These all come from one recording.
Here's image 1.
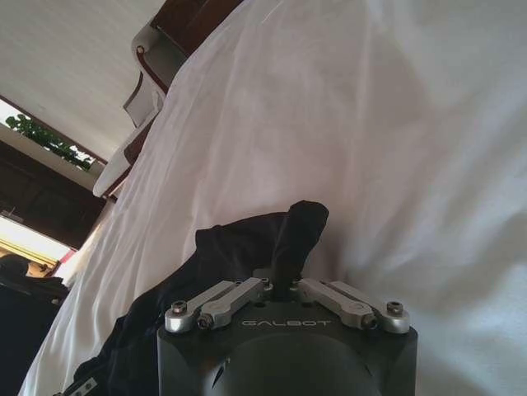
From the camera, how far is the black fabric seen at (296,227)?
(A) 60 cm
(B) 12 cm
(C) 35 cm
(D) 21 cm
(D)
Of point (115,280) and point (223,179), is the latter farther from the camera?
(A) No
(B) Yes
(A)
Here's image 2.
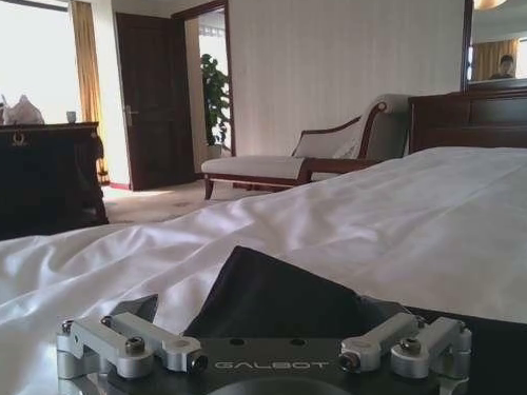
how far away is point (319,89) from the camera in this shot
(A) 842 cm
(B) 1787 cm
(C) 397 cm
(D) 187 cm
(C)
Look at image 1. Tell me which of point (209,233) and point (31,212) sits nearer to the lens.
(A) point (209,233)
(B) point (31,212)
(A)
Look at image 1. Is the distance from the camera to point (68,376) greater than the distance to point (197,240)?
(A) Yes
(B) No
(A)
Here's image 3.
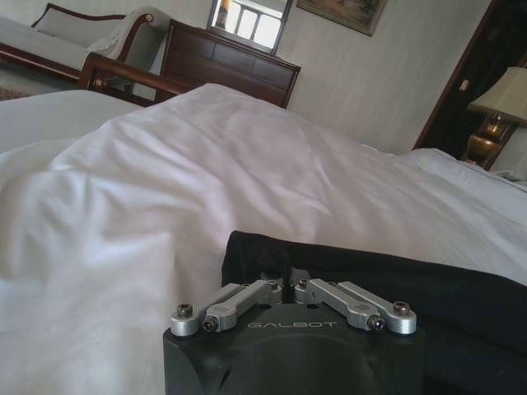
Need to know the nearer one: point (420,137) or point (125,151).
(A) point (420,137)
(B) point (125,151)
(B)
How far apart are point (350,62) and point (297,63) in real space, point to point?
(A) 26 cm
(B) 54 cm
(B)
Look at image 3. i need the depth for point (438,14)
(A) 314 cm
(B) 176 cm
(A)
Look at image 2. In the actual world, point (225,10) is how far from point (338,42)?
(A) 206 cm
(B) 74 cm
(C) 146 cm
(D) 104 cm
(C)
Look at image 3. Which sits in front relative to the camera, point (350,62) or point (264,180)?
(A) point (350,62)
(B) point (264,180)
(B)
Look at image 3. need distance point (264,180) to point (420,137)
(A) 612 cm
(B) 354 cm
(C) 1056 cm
(B)
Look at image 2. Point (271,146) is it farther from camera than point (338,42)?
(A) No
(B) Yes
(B)
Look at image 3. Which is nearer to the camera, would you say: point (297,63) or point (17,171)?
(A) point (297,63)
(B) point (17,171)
(B)
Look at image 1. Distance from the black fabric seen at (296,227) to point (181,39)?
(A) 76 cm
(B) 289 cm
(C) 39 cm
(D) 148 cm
(B)
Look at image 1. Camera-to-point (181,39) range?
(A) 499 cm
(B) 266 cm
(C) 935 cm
(B)
